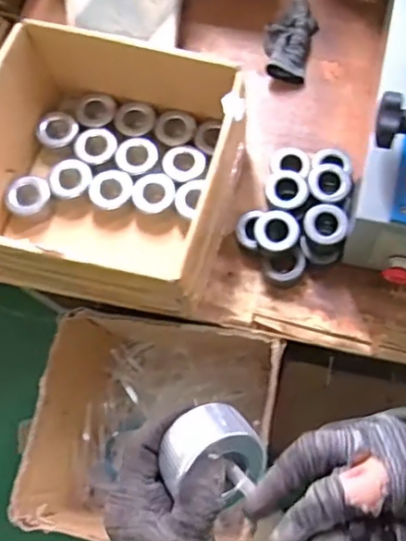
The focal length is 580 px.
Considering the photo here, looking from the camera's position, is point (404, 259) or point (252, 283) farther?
point (252, 283)

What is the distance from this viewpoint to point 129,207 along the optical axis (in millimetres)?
875

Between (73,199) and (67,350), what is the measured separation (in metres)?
0.222

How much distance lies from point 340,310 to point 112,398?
0.432 metres

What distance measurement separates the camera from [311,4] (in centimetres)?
99.8

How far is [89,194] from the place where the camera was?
0.873 m

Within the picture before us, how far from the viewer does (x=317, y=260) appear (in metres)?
0.811

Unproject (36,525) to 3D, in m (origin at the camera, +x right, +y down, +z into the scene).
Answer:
(-0.206, 0.325, 0.797)

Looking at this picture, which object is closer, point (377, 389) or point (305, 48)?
point (305, 48)

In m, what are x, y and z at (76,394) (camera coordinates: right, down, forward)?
(-0.182, 0.183, 0.912)

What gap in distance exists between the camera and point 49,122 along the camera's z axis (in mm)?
909

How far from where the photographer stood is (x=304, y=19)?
94.1 cm

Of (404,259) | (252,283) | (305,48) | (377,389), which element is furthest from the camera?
(377,389)

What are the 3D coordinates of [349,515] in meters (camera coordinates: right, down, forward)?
(0.077, 0.127, 0.300)

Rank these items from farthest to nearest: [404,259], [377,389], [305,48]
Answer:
[377,389], [305,48], [404,259]

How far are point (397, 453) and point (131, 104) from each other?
721mm

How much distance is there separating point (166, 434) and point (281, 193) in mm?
522

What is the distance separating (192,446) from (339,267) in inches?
20.25

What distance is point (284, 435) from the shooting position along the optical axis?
4.559 ft

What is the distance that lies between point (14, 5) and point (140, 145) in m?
0.405

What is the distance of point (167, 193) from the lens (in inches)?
33.83

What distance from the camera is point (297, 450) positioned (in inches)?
12.70
